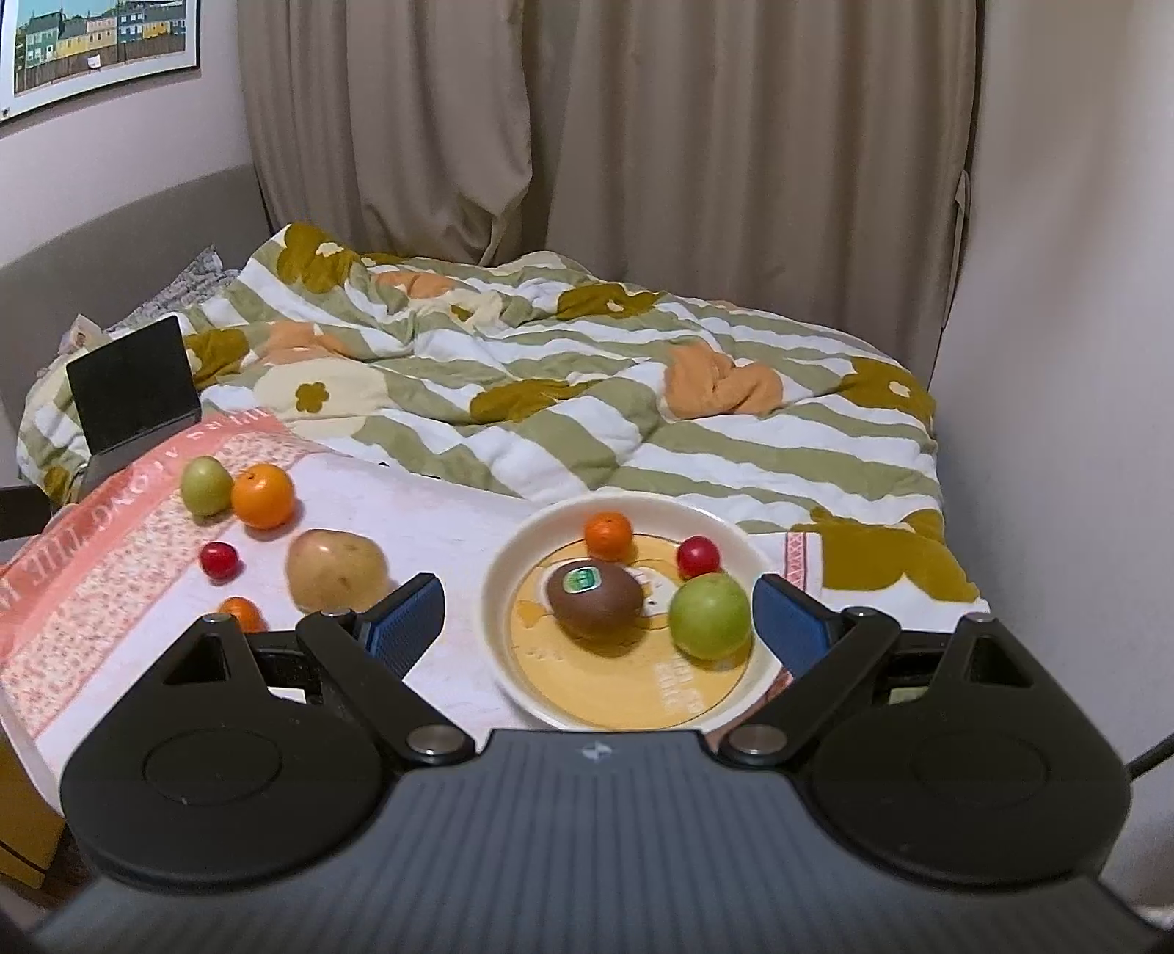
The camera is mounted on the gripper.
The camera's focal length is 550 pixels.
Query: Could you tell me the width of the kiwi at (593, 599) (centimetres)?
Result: Roughly 6.0cm
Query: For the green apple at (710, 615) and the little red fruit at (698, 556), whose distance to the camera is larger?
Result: The little red fruit
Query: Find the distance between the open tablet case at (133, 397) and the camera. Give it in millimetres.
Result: Roughly 817mm
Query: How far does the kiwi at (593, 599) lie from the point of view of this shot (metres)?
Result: Roughly 0.319m
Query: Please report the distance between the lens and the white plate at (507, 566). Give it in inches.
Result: Roughly 14.4in
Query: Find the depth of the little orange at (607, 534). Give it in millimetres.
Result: Roughly 382mm
